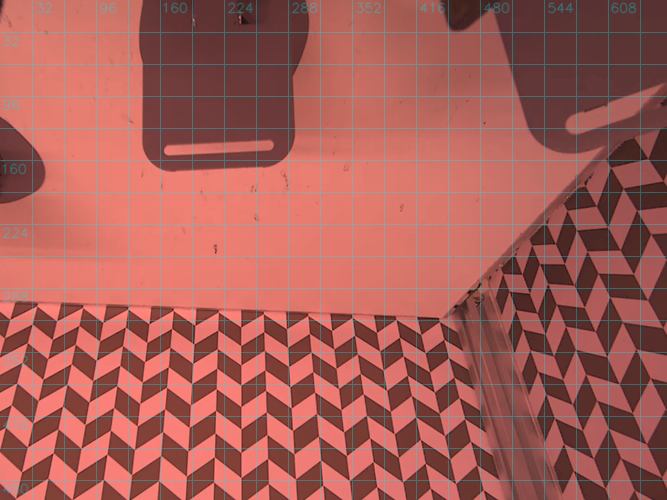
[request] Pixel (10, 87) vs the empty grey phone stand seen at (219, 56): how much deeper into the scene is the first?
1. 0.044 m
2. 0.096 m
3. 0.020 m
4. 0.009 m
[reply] 1
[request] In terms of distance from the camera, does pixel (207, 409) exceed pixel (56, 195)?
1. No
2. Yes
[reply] 2
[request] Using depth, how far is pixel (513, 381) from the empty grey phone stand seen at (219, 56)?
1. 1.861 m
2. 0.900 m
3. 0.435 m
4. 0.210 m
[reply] 3
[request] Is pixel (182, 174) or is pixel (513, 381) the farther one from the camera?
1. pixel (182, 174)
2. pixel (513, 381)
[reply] 2
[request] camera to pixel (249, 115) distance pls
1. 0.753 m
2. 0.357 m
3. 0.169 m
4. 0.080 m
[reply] 3
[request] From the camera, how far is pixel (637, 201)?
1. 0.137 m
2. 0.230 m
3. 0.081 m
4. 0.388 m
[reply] 4
